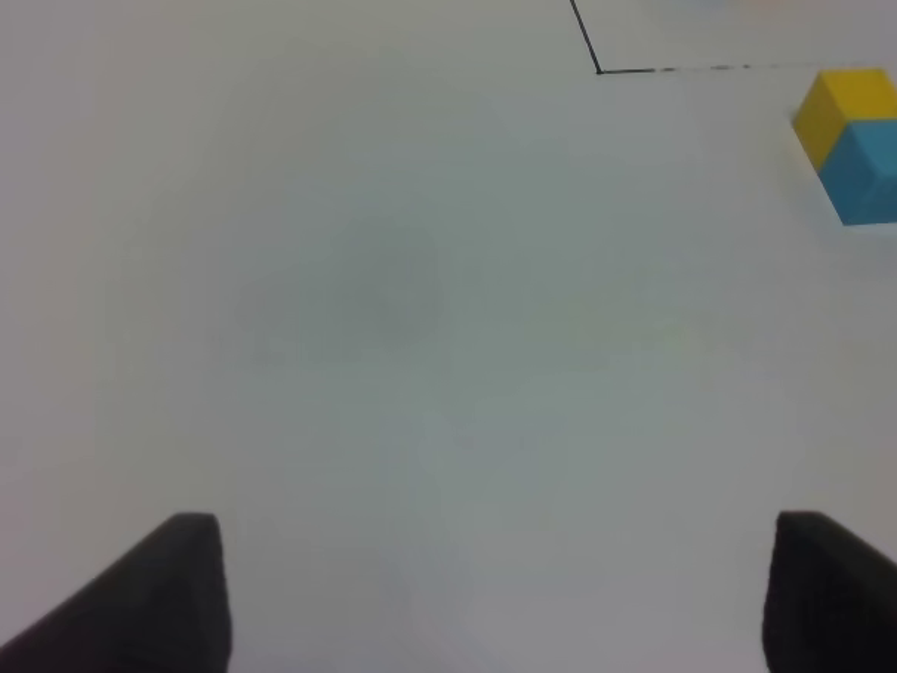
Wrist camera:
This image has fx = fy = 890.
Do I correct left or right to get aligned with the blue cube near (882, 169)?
right

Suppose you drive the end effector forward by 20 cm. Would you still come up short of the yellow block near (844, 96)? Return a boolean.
true

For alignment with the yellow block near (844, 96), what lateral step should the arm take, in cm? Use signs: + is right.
19.3

